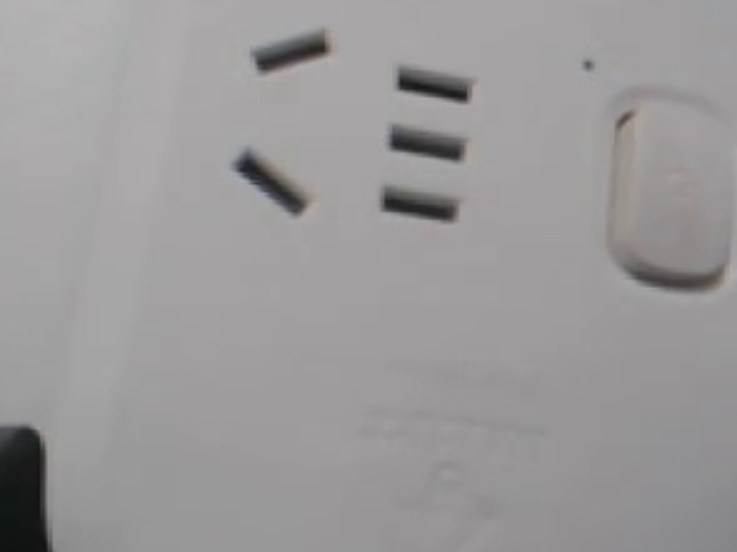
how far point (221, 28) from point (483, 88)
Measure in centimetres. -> 2.4 cm
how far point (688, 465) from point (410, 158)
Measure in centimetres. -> 3.6 cm
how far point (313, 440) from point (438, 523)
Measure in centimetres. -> 1.2 cm
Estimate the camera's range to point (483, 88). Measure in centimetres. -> 11.3 cm
